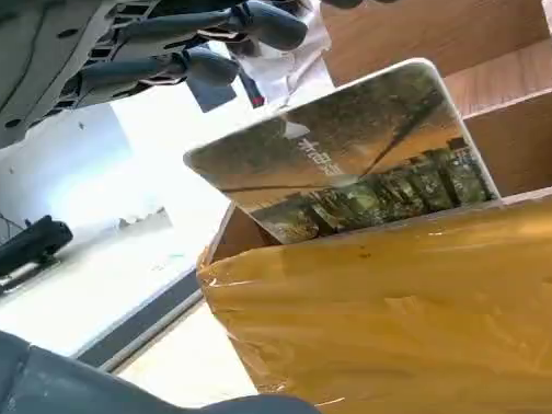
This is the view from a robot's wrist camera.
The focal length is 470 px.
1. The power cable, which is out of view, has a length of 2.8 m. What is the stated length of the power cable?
2.8 m
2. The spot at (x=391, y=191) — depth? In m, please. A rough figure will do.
About 0.10 meters.
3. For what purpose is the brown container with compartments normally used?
It is normally used for storing and organising items.
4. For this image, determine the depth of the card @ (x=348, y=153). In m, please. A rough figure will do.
About 0.09 meters.
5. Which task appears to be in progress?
Placing a flat item into a box, or removing it
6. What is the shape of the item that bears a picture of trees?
A rectangle with rounded corners
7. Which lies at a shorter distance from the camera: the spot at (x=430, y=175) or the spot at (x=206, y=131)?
The spot at (x=430, y=175).
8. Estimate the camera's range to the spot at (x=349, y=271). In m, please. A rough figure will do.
About 0.11 meters.
